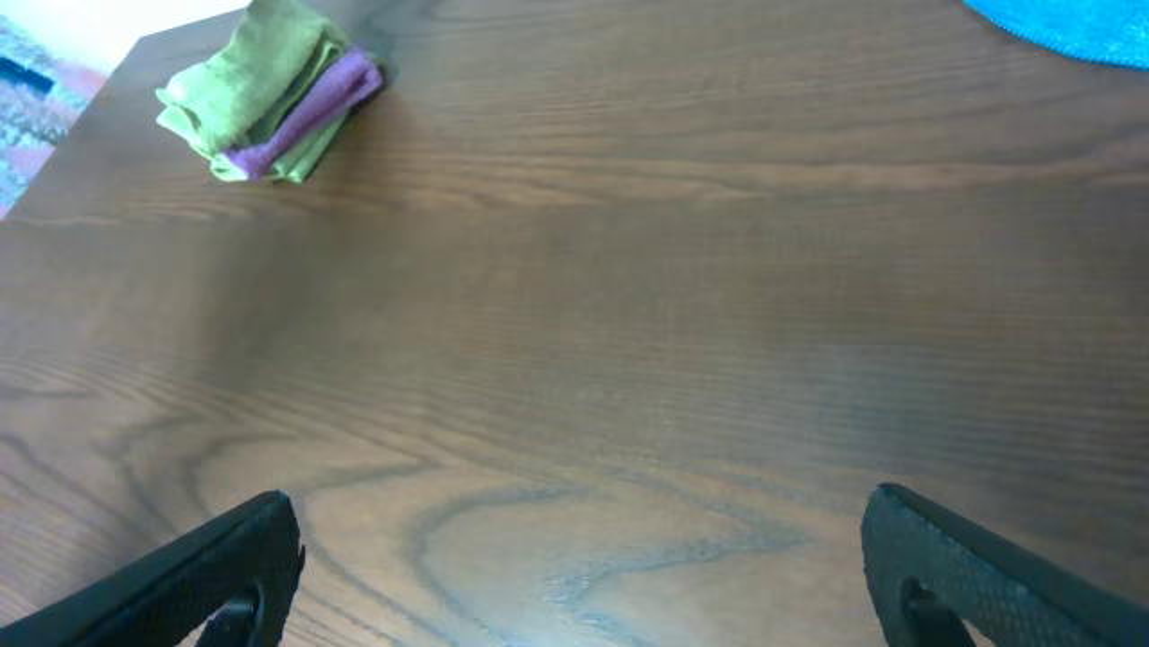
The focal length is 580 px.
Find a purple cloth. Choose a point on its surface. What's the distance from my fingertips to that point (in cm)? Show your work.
Where the fingertips would meet: at (568, 535), depth ≈ 9.5 cm
Purple cloth: at (349, 79), depth ≈ 50.4 cm
Ahead = object depth - fingertip depth = 50.4 - 9.5 = 40.9 cm
Right of the fingertips ≈ -19.1 cm
Down from the fingertips ≈ -24.4 cm
Distance = √(ahead² + right² + down²) = √(40.9² + (-19.1)² + (-24.4)²) = 51.3 cm
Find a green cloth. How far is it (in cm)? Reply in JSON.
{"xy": [228, 97], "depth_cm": 48.9}
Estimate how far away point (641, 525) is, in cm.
27.4
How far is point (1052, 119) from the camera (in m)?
0.284
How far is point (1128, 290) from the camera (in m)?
0.240
